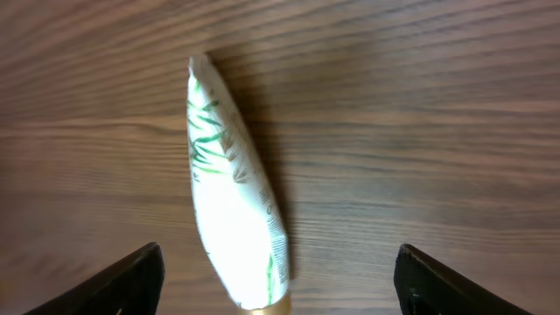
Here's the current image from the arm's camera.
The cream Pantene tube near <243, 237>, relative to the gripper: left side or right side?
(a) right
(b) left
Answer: (b)
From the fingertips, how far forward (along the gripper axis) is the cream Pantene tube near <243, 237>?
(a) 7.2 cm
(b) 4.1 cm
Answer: (a)
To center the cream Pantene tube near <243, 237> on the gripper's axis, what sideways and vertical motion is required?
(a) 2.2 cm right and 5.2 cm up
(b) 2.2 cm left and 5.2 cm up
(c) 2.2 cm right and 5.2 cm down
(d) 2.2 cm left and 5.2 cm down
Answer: (d)
